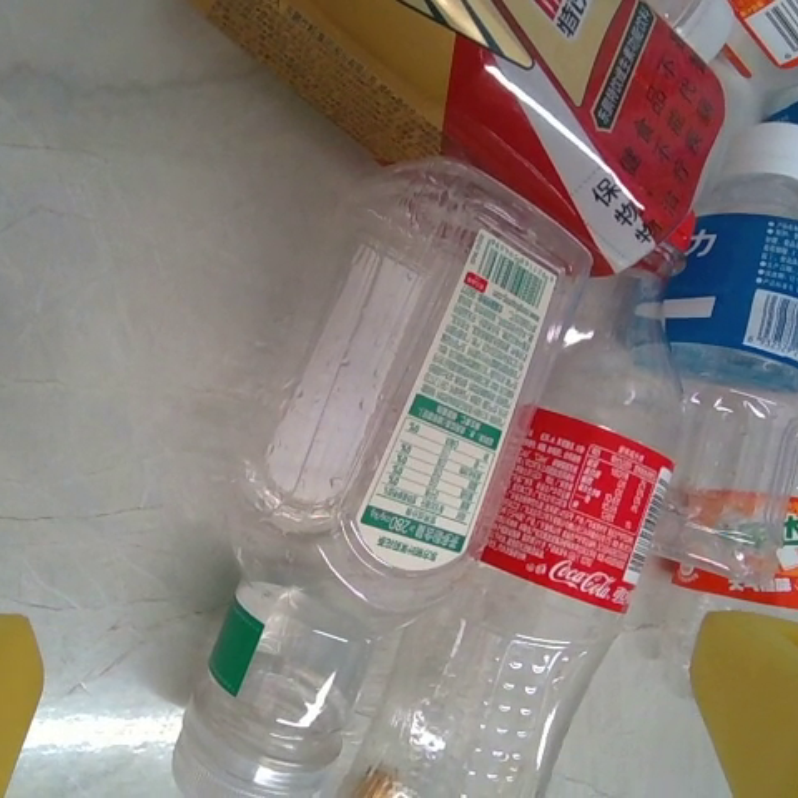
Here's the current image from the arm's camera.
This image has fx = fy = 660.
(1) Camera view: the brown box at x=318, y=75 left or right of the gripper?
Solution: left
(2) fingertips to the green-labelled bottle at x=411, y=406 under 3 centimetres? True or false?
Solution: false
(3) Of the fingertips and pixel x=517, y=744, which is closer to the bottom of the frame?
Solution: pixel x=517, y=744
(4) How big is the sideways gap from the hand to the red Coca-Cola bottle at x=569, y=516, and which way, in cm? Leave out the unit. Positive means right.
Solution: 5.6
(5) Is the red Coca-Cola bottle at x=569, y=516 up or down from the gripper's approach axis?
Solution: down
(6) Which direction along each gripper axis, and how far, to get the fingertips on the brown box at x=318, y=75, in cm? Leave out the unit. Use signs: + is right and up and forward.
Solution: [-1.0, 7.4, 10.2]
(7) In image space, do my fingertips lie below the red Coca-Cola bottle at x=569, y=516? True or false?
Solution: true
